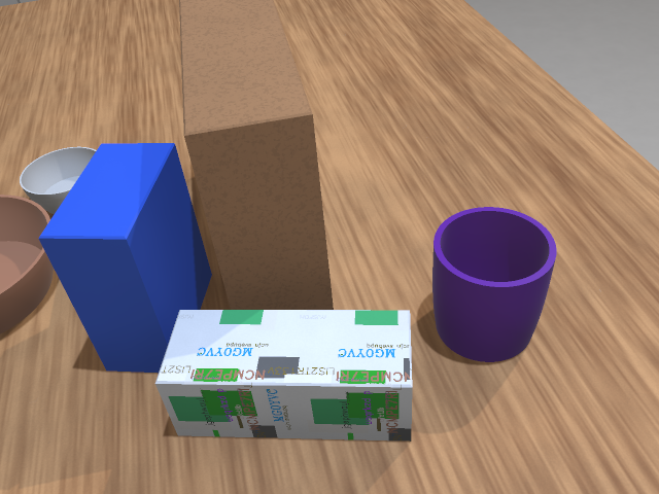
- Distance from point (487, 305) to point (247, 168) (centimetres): 11.4
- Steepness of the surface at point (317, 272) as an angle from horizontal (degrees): 90
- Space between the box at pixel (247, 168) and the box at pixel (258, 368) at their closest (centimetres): 1.6
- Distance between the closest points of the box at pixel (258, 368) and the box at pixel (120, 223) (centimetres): 0.8
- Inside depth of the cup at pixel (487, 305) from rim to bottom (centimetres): 4.8
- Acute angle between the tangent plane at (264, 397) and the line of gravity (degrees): 0
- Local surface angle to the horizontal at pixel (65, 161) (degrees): 76
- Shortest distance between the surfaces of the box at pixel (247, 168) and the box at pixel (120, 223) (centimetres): 1.1
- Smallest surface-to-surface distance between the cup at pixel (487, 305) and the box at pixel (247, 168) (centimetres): 4.8
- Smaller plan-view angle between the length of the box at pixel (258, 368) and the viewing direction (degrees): 82
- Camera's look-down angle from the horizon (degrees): 42
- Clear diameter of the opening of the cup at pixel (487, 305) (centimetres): 4.6
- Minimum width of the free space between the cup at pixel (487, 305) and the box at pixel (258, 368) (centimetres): 1.9
